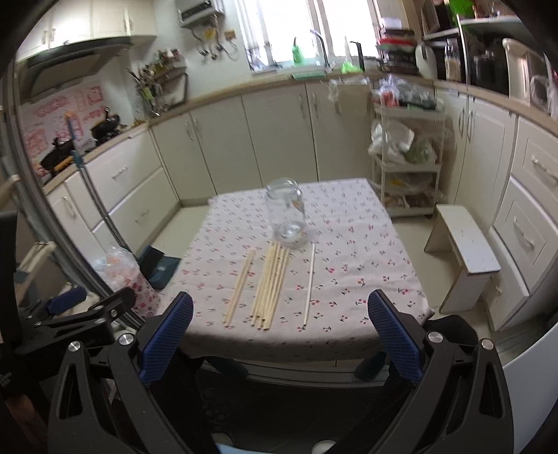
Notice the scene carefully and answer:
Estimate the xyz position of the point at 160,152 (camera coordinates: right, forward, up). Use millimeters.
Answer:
(-911, 1357, 618)

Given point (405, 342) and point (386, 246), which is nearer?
point (405, 342)

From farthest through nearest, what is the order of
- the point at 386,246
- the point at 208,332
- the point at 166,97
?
the point at 166,97 → the point at 386,246 → the point at 208,332

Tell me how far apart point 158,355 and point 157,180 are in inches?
63.95

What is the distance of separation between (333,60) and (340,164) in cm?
88.6

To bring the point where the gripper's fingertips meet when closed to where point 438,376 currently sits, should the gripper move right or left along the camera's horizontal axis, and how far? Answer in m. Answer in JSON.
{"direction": "right", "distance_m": 0.052}

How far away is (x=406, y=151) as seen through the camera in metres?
0.849

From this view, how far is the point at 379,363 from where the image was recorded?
450mm

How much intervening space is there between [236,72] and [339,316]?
183.0 cm

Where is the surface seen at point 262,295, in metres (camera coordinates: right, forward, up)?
(-0.033, 0.385, -0.112)

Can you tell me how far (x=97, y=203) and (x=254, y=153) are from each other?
3.131 feet

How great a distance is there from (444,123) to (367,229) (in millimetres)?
827

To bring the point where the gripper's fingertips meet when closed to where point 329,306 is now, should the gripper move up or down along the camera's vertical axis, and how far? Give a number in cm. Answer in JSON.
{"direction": "down", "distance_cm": 8.4}

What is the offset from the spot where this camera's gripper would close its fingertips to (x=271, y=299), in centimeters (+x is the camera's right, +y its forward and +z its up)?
(-1.7, 24.4, -8.1)

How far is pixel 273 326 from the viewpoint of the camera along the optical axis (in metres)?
0.329

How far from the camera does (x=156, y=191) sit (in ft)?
4.469

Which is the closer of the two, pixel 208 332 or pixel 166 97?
pixel 208 332

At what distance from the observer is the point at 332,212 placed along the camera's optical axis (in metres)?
0.547

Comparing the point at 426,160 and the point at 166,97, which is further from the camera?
the point at 166,97

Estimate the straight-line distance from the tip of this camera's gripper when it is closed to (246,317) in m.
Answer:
0.254

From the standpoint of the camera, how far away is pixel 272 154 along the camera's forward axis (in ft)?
4.150

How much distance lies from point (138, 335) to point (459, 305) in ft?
3.142

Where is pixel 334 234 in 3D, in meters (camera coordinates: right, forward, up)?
(0.124, 0.483, 0.000)

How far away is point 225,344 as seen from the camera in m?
0.330

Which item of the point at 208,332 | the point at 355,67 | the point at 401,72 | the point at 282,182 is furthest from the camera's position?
the point at 355,67

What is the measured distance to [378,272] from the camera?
368 mm

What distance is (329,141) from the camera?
1.133 meters
